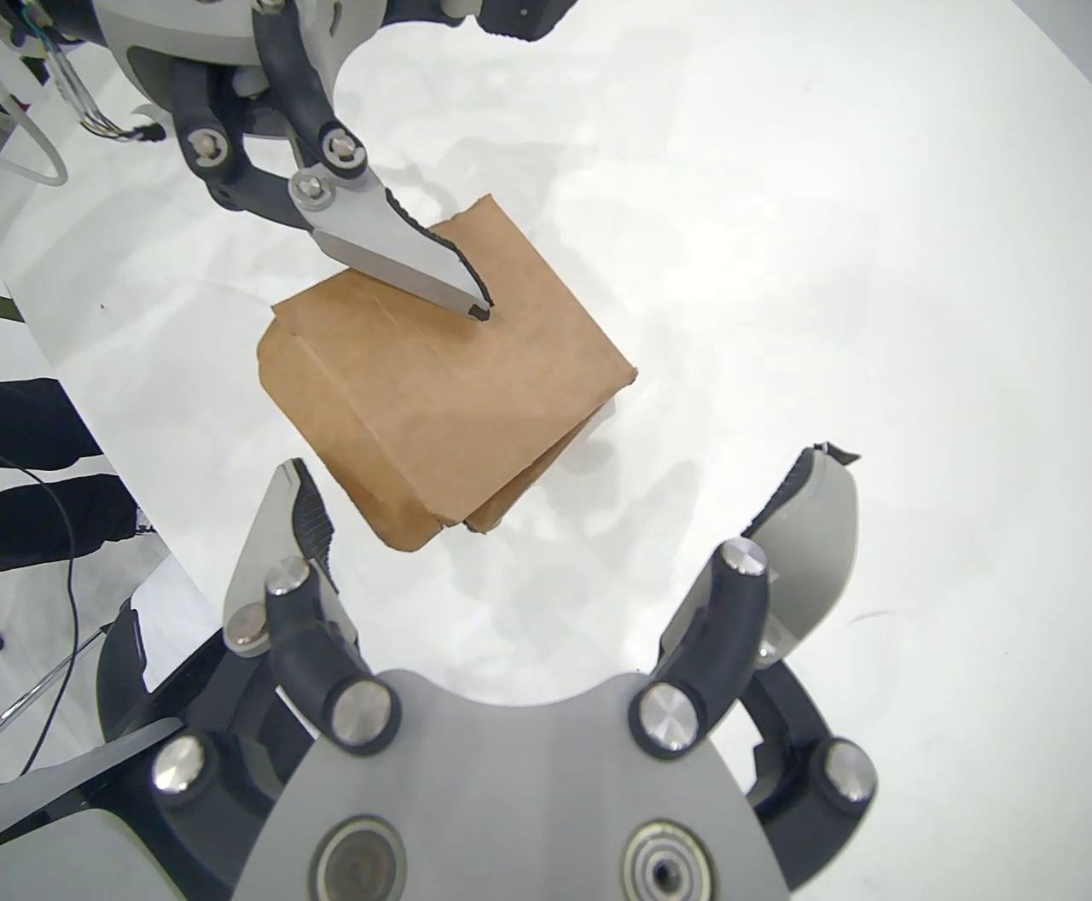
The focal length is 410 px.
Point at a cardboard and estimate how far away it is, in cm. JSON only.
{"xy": [433, 414], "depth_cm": 11.9}
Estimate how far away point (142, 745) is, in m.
0.452
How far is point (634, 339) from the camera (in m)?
0.213
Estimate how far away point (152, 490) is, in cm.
26.7
